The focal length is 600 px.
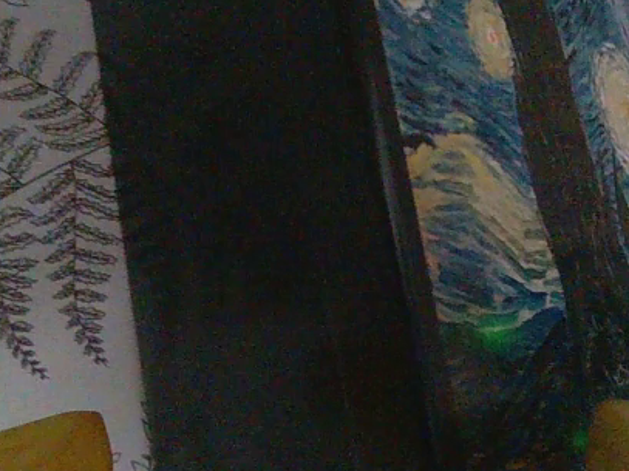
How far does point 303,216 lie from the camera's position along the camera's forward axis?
0.091 metres

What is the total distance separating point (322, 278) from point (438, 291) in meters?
0.018

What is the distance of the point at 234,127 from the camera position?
10.3 centimetres

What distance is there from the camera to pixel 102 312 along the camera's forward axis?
5.40 inches

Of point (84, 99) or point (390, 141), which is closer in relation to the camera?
point (390, 141)

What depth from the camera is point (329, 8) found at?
8.4 centimetres

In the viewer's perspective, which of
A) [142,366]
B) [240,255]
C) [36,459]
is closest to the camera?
[36,459]

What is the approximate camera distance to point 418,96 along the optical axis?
85 millimetres

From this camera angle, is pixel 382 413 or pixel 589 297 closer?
pixel 382 413

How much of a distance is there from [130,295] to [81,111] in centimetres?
4.5

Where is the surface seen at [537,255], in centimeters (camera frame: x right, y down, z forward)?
(3.7, 0.3, 9.8)

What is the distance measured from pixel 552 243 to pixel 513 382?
0.090ft

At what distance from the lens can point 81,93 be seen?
14.3cm

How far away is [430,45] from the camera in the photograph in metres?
0.089

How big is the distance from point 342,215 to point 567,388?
48mm

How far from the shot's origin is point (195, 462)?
123mm

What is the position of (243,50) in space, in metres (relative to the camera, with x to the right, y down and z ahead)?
(-0.012, -0.031, 0.100)

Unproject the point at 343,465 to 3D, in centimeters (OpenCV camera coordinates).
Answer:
(0.4, 3.3, 8.8)

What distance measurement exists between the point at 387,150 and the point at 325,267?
20 mm

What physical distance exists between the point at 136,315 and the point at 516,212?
8.8 cm

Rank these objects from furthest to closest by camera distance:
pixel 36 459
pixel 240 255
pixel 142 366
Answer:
pixel 142 366, pixel 240 255, pixel 36 459

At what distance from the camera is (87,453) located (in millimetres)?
91

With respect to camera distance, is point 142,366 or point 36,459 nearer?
point 36,459
